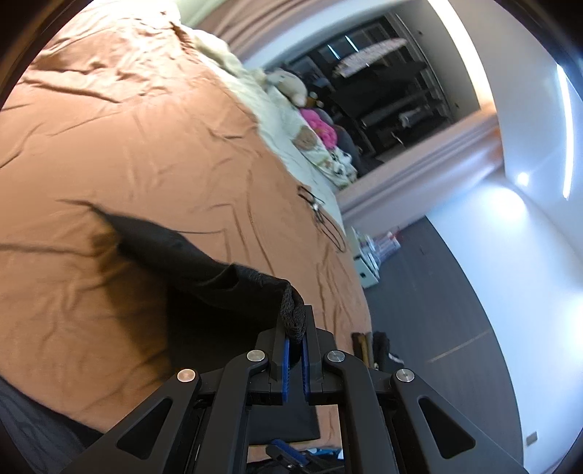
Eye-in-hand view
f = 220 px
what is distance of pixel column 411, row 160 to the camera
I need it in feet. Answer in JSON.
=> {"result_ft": 4.8}
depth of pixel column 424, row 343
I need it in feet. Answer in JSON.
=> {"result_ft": 4.4}
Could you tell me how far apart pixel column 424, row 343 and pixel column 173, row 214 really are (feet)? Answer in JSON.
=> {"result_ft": 5.6}
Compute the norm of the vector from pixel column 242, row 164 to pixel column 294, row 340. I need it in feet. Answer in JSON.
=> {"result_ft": 2.2}
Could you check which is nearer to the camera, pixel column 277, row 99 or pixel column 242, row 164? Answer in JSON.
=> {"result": "pixel column 242, row 164"}
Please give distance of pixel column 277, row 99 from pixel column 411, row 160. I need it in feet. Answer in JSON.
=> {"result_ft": 3.6}
